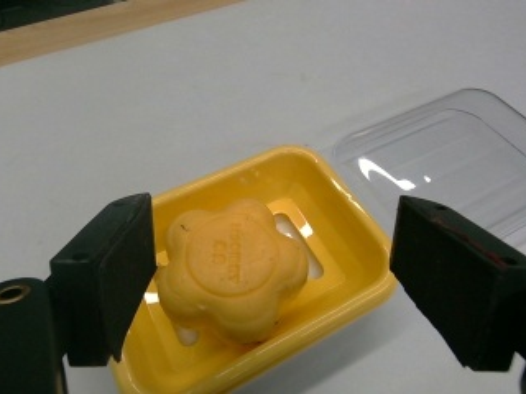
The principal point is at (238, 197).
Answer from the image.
### Locate the flower-shaped orange soap bar in 3D relative to the camera. Output x, y, z in centimetres, where the axes are x right, y down, z forward.
-0.2, 3.0, 14.3

